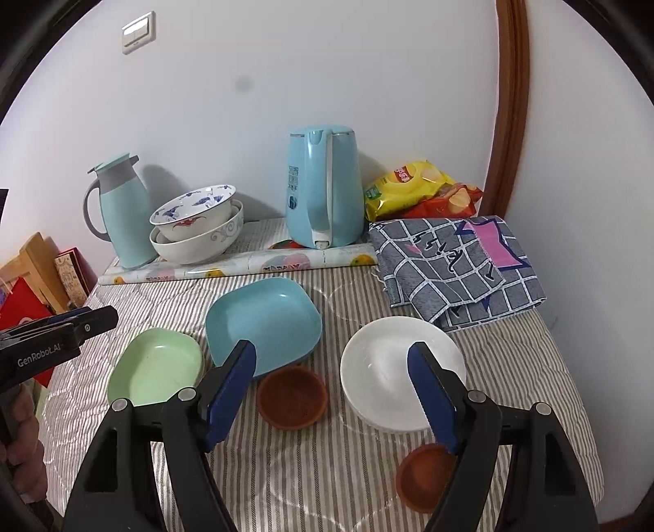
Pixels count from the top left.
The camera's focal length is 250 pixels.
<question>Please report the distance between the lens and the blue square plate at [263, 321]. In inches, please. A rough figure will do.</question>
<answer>13</answer>
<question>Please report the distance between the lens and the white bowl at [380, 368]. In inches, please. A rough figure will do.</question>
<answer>10</answer>
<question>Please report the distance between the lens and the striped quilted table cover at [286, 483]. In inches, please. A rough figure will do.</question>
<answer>7</answer>
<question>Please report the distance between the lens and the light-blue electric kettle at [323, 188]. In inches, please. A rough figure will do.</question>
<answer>12</answer>
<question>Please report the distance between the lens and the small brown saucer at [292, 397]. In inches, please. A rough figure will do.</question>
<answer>9</answer>
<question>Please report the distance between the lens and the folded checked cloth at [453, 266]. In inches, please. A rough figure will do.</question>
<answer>13</answer>
